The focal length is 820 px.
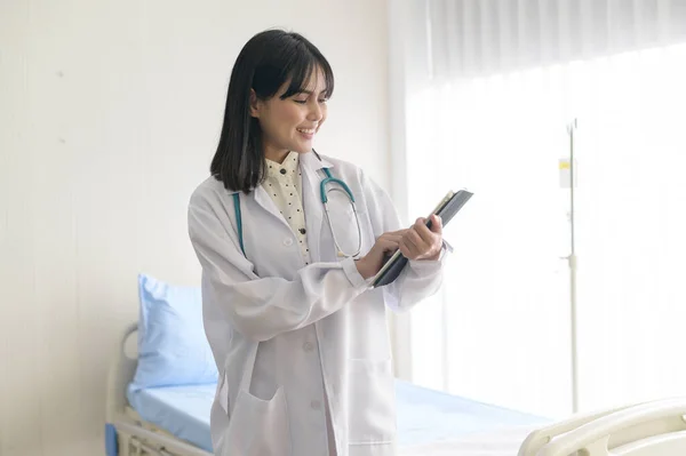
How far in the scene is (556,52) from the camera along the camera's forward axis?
321cm

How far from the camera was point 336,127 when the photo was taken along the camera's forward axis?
3703 millimetres

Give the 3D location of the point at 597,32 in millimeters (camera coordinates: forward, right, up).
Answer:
(3033, 938, 721)

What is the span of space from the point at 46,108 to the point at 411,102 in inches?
64.4

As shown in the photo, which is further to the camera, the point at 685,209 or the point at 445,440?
the point at 685,209

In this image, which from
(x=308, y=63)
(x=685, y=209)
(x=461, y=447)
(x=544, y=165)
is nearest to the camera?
(x=308, y=63)

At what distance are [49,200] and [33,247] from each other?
7.0 inches

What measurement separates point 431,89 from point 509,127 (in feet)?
1.72

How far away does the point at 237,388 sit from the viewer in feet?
4.98

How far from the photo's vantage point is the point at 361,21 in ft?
12.4

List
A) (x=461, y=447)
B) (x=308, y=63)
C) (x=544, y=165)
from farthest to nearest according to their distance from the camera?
(x=544, y=165) → (x=461, y=447) → (x=308, y=63)

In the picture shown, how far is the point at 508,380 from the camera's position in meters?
3.47

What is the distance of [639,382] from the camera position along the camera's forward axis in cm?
293

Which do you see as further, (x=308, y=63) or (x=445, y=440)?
(x=445, y=440)

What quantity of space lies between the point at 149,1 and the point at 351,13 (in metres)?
0.98

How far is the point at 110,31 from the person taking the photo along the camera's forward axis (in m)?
3.08

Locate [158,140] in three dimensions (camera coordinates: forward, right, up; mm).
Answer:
(3203, -719, 343)

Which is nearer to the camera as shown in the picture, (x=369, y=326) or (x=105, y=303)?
(x=369, y=326)

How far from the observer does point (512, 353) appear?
11.3 feet

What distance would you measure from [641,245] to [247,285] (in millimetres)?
1901

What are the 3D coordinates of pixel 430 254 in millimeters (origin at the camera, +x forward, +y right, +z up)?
(1382, 147, -44)

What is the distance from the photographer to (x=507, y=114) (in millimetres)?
3432

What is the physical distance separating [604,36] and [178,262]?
1.83m
